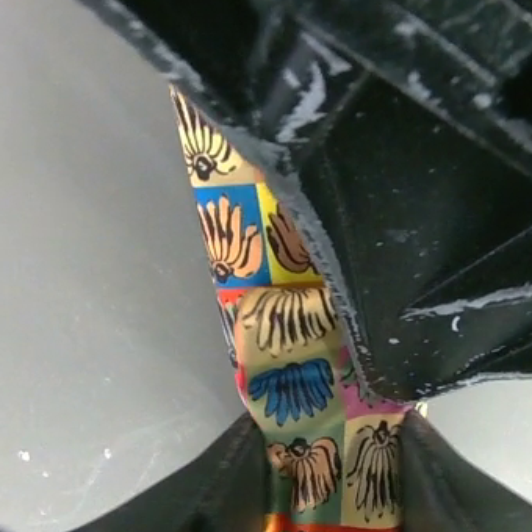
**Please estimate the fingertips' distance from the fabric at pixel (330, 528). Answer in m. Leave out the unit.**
0.028

